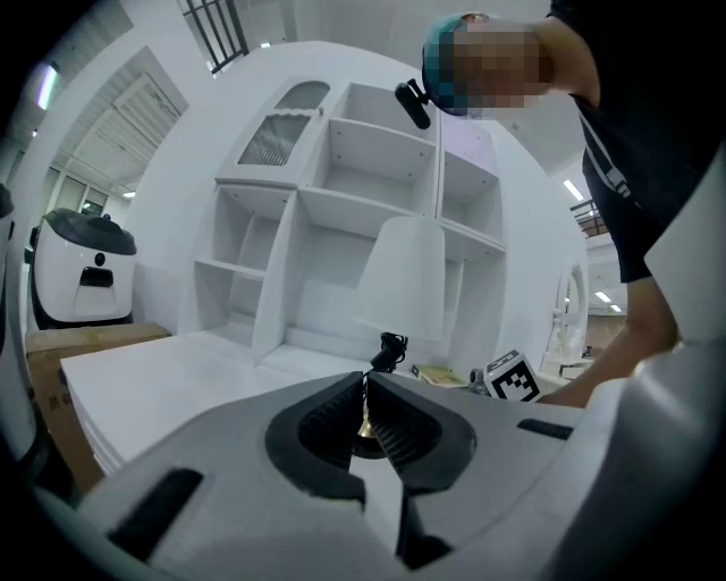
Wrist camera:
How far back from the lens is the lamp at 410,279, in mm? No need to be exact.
222 millimeters
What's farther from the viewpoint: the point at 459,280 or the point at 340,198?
the point at 459,280
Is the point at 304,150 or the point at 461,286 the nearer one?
the point at 304,150
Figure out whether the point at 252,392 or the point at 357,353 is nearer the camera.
the point at 252,392
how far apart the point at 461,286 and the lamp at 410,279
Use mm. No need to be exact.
596 millimeters
